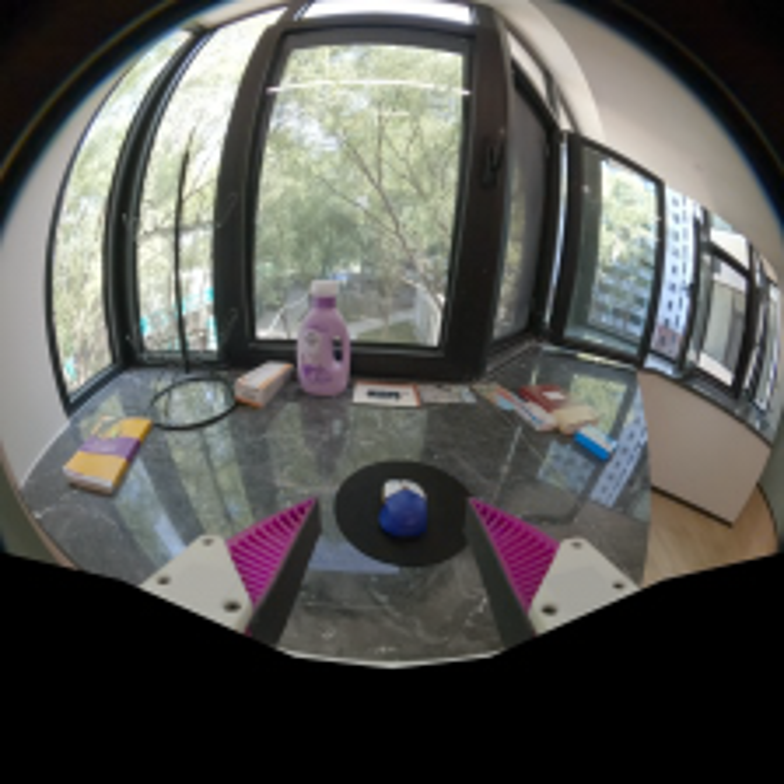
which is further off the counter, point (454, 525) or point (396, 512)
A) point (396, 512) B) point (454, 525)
A) point (396, 512)
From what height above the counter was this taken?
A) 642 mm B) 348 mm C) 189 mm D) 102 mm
B) 348 mm
